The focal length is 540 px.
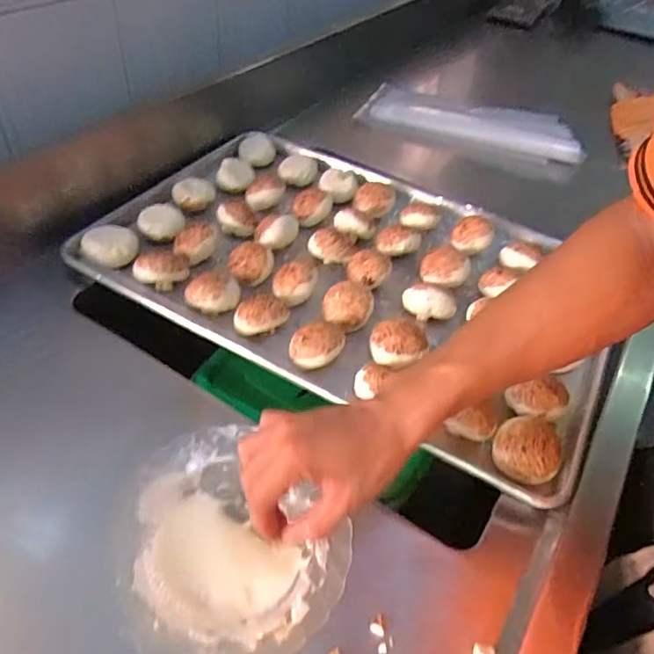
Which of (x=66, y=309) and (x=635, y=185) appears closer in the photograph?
(x=635, y=185)

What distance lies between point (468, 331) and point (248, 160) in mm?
572

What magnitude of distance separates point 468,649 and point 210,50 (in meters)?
1.11

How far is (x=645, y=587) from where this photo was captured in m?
0.46

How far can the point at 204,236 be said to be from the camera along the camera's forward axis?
2.164 feet

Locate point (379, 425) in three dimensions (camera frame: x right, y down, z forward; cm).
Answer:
(3.4, 6.5, 35.6)

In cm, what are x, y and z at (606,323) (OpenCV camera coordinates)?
(19.6, -0.2, 37.9)

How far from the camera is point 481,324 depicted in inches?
15.24

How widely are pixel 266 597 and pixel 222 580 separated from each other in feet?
0.12

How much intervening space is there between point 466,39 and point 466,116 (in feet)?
3.24

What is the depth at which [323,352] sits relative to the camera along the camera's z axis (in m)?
0.54

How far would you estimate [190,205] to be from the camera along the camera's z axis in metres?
0.73

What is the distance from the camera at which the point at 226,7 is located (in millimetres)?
1005

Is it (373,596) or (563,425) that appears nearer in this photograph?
(373,596)

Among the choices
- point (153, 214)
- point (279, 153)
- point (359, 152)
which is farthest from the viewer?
point (359, 152)

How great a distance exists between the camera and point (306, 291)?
0.62 m

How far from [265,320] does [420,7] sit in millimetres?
1397

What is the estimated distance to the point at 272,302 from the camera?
1.891 ft

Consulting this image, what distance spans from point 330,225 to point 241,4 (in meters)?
0.56

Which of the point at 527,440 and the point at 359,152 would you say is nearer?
the point at 527,440

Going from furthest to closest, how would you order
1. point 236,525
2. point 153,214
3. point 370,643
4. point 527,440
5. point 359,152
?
point 359,152 → point 153,214 → point 527,440 → point 236,525 → point 370,643

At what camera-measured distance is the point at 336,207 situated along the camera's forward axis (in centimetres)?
80.6

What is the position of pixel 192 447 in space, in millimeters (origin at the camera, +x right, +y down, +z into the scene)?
(-118, 105, 472)
